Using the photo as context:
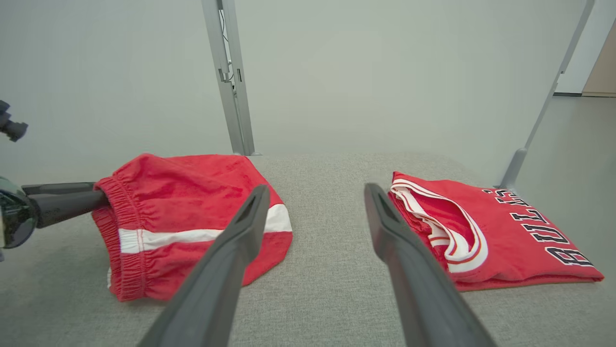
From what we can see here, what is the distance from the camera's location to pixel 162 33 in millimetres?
626

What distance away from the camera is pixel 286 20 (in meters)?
0.622

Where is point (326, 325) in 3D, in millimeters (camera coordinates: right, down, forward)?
(18, 138, 213)

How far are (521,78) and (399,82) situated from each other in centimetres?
39.4

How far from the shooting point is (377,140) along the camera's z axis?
31.79 inches

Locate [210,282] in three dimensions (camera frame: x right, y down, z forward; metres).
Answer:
(-0.027, 0.030, 0.064)

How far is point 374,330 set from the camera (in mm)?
209

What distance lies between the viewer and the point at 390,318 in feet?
0.711

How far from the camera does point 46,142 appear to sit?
76.8 centimetres

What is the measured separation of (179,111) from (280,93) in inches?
12.64

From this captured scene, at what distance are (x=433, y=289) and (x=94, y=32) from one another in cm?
92.6

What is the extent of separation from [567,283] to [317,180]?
0.333 metres

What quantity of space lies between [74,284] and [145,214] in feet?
0.383

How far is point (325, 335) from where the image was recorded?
0.206m

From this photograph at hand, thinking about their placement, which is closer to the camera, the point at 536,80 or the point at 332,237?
the point at 332,237

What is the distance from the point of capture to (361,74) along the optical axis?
69.8 centimetres

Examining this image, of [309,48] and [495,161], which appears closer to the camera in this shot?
[309,48]

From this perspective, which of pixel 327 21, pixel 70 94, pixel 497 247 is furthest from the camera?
pixel 70 94

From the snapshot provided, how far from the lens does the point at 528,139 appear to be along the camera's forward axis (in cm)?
81.8

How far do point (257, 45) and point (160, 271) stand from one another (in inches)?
24.55

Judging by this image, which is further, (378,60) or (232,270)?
(378,60)

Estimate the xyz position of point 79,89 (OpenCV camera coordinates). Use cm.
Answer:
(-69.0, -25.0, 68.8)

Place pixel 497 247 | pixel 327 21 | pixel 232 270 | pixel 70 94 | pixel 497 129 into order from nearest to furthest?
pixel 232 270 → pixel 497 247 → pixel 327 21 → pixel 70 94 → pixel 497 129
